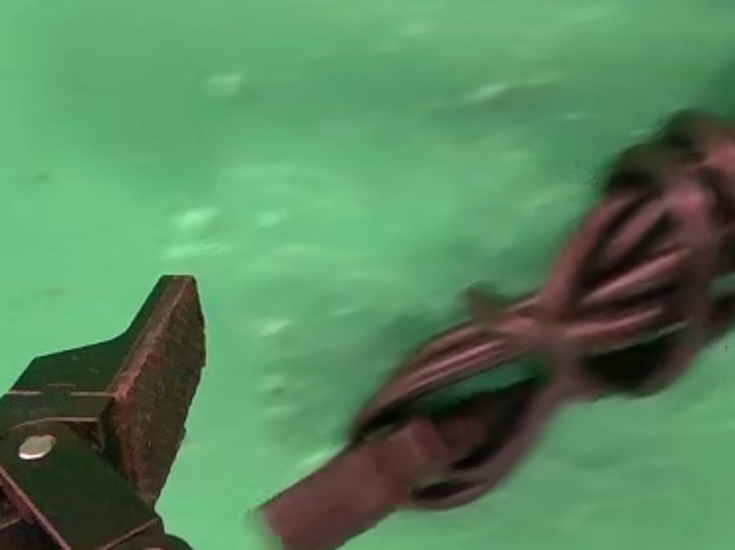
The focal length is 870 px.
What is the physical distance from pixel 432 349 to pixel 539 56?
0.057 meters

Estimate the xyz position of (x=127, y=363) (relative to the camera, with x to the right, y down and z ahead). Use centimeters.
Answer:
(-3.4, 1.3, 12.8)

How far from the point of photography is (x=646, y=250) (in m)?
0.148

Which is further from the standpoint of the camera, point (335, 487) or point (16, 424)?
point (335, 487)

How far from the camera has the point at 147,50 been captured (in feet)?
0.506

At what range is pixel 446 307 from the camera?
170 mm

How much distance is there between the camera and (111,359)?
0.423ft

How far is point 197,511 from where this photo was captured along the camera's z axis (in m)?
0.190

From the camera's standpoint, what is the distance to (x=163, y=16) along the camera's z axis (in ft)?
0.497

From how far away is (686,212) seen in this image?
141mm

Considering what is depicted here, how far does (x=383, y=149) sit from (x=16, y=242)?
0.236 ft

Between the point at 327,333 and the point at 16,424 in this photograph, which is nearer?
the point at 16,424

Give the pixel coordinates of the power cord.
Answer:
(714, 204)

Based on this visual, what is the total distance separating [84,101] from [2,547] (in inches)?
3.33

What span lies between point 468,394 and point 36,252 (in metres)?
0.087

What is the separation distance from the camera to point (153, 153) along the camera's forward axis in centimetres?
16.1

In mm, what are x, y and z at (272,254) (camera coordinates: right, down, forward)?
(-18, -4, 167)

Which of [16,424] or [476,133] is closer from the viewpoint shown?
[16,424]
